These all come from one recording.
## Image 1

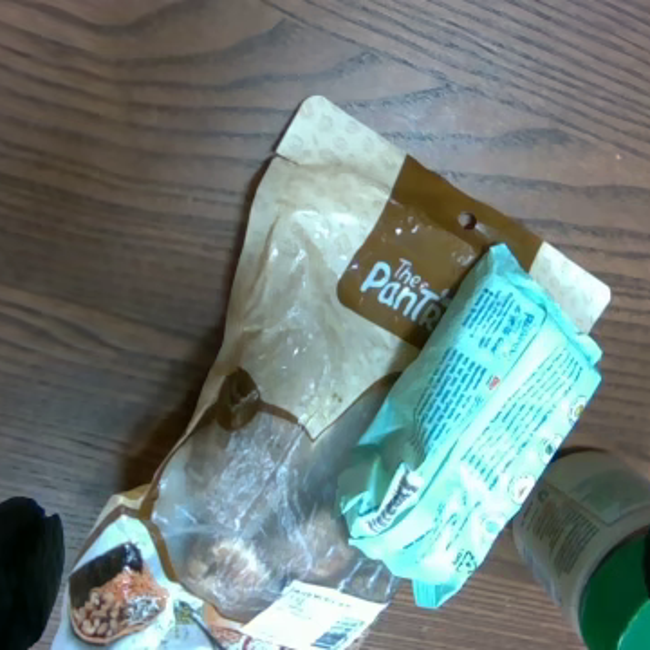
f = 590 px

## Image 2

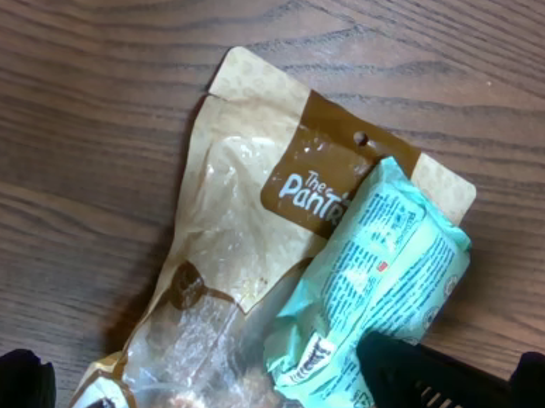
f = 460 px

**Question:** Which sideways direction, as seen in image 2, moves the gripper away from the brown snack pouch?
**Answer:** right

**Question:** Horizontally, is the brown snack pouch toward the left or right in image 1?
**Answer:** left

